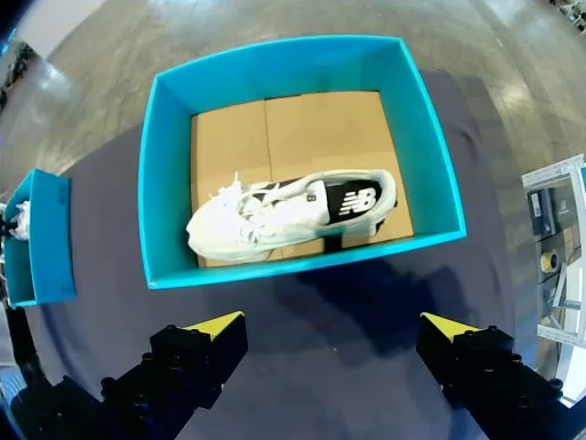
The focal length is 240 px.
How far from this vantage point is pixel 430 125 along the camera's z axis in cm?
24.6

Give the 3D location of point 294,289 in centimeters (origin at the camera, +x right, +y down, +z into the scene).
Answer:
(0.0, 10.7, 36.0)

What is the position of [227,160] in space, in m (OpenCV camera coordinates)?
(-0.112, -0.099, 0.388)

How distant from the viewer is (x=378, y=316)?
13.59 inches

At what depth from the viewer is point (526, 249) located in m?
0.336

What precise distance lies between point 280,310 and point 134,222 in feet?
1.057

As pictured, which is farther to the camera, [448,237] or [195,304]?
[195,304]

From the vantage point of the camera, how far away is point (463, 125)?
0.373 m

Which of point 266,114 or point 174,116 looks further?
point 266,114

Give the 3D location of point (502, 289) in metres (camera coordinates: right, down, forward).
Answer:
(0.409, 0.139, 0.328)

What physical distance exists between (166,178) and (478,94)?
65.3cm

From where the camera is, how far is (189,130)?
39.3 cm

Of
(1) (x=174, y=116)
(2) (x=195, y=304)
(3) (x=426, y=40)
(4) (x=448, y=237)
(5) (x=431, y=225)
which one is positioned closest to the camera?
(4) (x=448, y=237)

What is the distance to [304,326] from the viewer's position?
352mm

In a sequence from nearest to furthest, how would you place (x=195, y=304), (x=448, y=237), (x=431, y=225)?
1. (x=448, y=237)
2. (x=431, y=225)
3. (x=195, y=304)

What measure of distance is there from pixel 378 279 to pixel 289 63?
363 millimetres

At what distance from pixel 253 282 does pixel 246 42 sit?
1677 mm

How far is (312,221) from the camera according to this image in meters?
0.258

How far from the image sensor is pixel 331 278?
0.357 m

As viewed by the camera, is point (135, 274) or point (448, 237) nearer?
point (448, 237)

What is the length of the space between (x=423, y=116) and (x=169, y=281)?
36.2cm

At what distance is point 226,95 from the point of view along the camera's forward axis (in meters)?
0.365

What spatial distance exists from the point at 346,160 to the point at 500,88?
1971 millimetres
